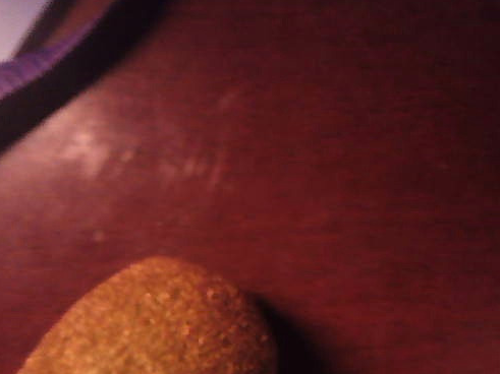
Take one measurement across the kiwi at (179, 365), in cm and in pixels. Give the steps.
True size ≈ 6.5 cm
Edge pixels: (26, 359), (275, 369)
Size in pixels = √((275 - 26)² + (369 - 359)²) = 249 px
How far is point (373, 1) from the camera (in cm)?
17.7
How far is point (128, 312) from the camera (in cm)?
11.2
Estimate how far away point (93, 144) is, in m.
0.159
